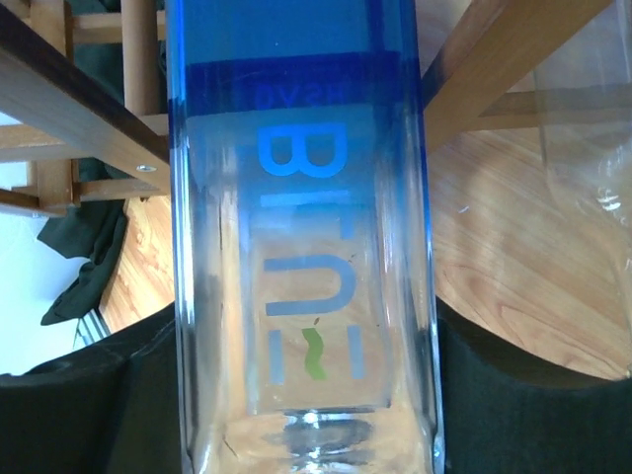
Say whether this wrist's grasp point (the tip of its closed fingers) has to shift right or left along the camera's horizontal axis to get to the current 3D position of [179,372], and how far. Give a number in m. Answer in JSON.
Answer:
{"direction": "left", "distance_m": 0.031}

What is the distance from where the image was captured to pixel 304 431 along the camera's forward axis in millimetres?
84

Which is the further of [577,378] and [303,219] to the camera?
[303,219]

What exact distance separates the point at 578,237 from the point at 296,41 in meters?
0.177

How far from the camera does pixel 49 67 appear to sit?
0.085m

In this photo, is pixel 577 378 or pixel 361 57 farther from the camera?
pixel 361 57

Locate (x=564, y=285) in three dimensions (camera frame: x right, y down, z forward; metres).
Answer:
(0.123, 0.024, 0.203)

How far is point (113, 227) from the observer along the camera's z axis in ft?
1.888

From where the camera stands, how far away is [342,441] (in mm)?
84

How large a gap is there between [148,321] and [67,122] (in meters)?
0.053

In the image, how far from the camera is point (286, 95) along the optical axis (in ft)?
0.289

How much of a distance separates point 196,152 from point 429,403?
2.80 inches

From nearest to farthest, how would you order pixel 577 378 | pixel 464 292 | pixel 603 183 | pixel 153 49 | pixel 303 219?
pixel 577 378
pixel 303 219
pixel 153 49
pixel 603 183
pixel 464 292

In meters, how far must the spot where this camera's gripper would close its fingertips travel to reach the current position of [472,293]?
0.125

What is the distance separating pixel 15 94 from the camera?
0.088 meters

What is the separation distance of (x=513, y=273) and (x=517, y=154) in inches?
2.47

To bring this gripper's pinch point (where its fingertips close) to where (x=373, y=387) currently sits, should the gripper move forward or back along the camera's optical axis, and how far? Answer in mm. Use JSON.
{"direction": "back", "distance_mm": 64}

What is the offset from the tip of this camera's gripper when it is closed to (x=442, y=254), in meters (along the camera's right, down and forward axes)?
(0.075, -0.008, 0.101)

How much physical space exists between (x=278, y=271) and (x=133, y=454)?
4.3 cm

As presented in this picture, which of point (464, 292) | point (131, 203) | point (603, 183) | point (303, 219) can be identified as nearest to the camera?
point (303, 219)

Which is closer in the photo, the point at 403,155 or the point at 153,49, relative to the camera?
the point at 403,155

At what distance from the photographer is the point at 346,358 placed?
85mm

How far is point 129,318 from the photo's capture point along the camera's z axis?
0.570 metres

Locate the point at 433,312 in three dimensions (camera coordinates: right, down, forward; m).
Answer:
(0.025, 0.016, 0.091)

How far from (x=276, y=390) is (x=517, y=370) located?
4.5 cm

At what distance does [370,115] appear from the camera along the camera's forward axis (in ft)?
0.291

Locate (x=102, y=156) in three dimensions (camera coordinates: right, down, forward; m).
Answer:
(-0.069, -0.026, 0.139)
